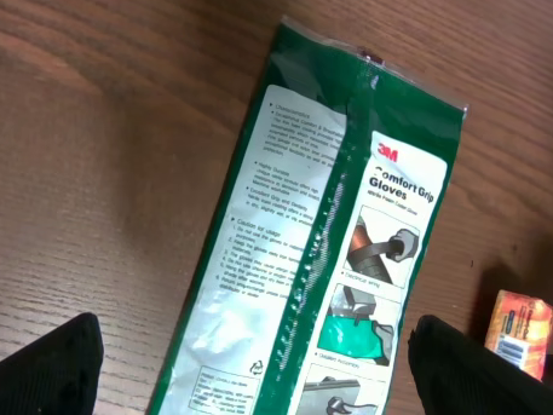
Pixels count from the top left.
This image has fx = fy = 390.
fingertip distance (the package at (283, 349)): 13.3 centimeters
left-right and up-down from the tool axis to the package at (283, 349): right by 1.7 centimeters, down by 9.8 centimeters
